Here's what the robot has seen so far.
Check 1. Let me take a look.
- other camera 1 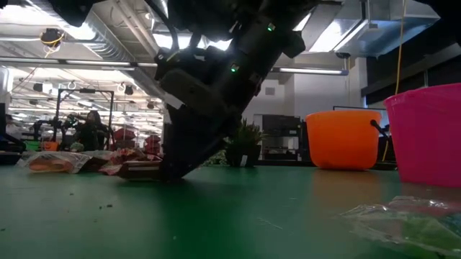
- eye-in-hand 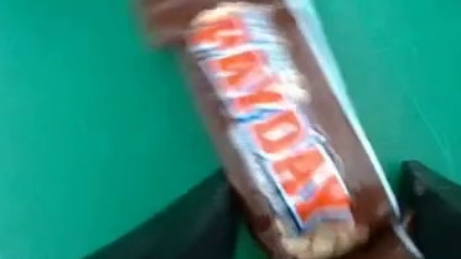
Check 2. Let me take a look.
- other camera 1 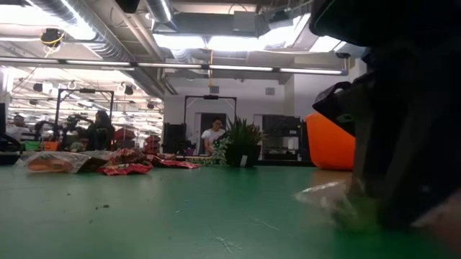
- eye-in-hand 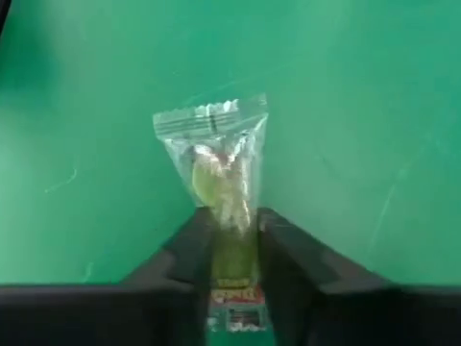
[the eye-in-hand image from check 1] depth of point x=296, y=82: 9.0 centimeters
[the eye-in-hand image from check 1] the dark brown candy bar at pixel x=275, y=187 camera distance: 8.7 centimeters
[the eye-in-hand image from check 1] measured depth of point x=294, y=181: 8.6 centimeters
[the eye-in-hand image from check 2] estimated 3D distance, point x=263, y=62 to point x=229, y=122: 2.6 centimeters
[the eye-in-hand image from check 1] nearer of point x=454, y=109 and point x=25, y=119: point x=454, y=109
